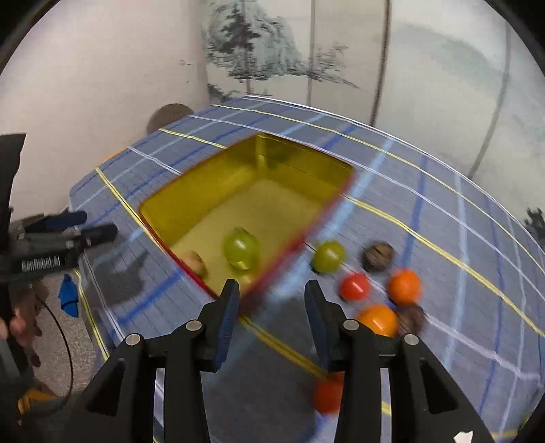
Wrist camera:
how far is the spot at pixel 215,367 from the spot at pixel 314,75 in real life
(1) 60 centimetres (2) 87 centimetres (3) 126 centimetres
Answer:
3
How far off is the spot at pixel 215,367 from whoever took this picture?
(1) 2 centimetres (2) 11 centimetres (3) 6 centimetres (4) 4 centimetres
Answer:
3
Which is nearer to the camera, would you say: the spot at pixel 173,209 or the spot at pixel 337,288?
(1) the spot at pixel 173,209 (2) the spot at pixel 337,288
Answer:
2
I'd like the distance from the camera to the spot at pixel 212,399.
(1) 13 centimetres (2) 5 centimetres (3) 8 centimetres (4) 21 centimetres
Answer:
1
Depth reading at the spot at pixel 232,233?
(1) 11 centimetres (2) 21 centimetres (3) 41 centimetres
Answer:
2
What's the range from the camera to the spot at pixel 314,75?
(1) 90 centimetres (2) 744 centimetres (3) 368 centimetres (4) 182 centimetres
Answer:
1
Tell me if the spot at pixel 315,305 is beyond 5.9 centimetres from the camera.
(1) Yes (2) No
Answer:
1
